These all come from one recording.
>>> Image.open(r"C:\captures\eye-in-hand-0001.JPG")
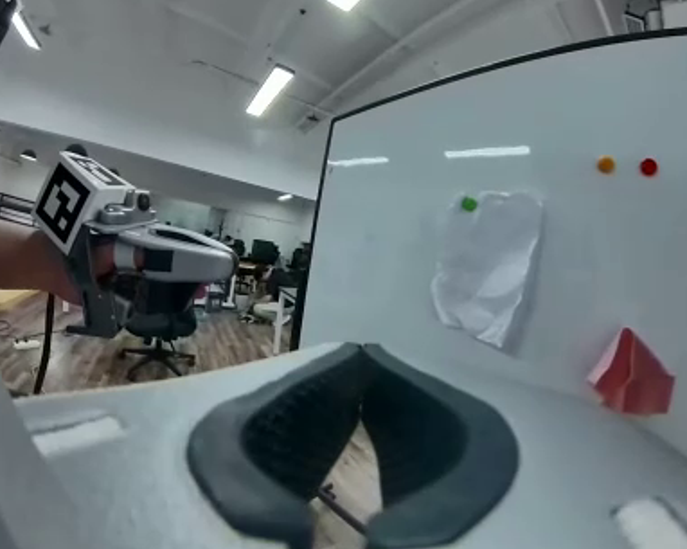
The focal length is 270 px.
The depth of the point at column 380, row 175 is 74.4 cm.
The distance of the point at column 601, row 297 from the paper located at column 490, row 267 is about 21.7 cm.
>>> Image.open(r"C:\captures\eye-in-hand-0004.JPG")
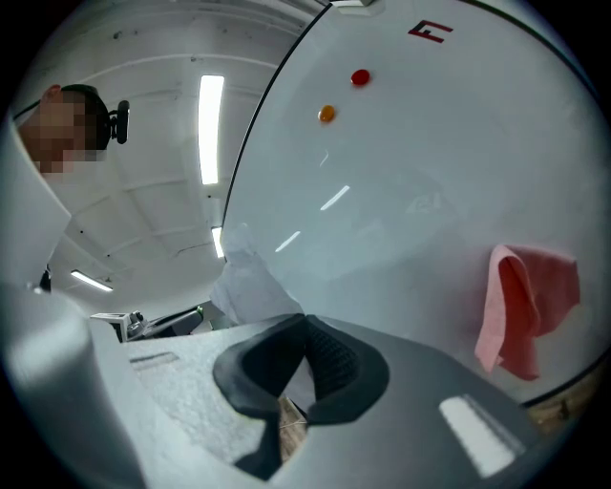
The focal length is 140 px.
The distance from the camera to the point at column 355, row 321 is 21.7 cm.
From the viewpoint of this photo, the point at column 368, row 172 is 17.2 cm away.
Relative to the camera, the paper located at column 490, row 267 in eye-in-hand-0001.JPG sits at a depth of 51.0 cm.
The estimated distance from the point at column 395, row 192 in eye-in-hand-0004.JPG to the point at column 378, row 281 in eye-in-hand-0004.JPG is 11.9 cm.
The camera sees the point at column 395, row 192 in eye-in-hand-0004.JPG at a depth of 15.4 cm.
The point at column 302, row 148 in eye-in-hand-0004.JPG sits 24.9 cm from the camera.
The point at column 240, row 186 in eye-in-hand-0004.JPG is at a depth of 48.5 cm.
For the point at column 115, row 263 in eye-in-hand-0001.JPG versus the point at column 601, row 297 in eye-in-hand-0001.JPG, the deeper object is the point at column 601, row 297 in eye-in-hand-0001.JPG.
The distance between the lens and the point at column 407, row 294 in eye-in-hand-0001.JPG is 66.1 cm.
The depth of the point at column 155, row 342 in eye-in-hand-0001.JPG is 215.9 cm.
